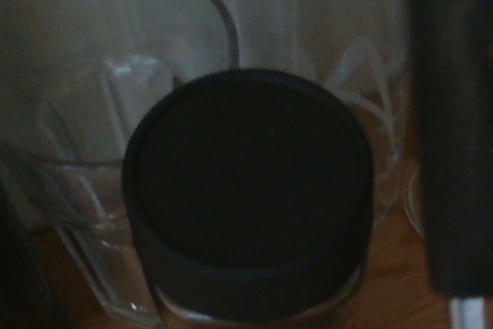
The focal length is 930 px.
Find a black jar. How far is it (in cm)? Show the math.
Location: (247, 167)
Endpoints: (143, 263), (363, 263)
Size in pixels = 363 - 143 = 220 px
Actual size ≈ 5.8 cm
Depth = focal length · actual size / size in pixels = 930 · 5.8 / 220 = 24.5 cm
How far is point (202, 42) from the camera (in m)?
0.323
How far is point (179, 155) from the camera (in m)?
0.237
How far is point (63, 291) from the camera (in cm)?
40.2
